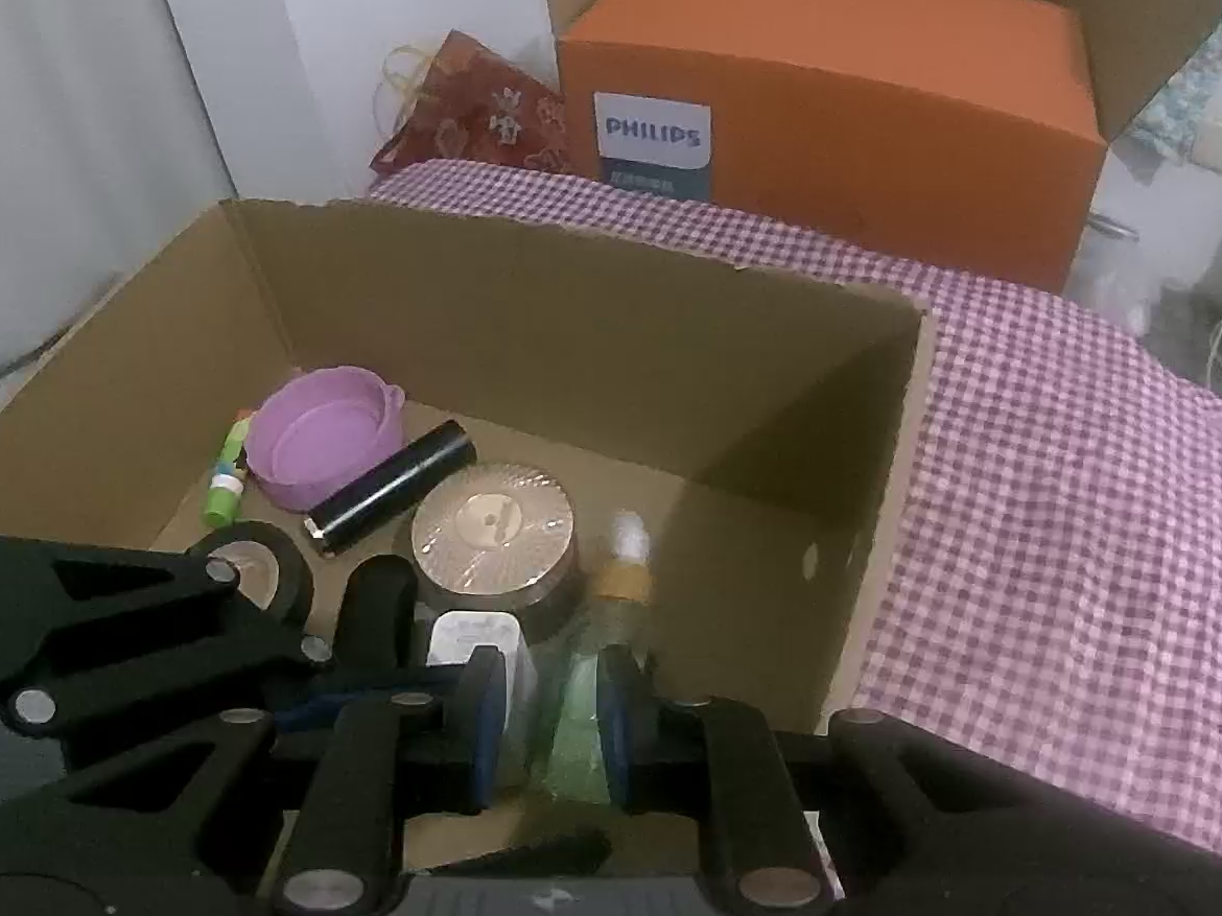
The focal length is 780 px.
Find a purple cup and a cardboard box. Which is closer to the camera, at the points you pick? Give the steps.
Purple cup: pixel (329, 427), depth ≈ 35.7 cm
Cardboard box: pixel (805, 17), depth ≈ 50.8 cm
Compare the depths: 35.7 < 50.8
Answer: purple cup
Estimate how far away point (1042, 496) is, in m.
0.286
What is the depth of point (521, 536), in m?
0.263
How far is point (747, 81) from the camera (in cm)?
50.4
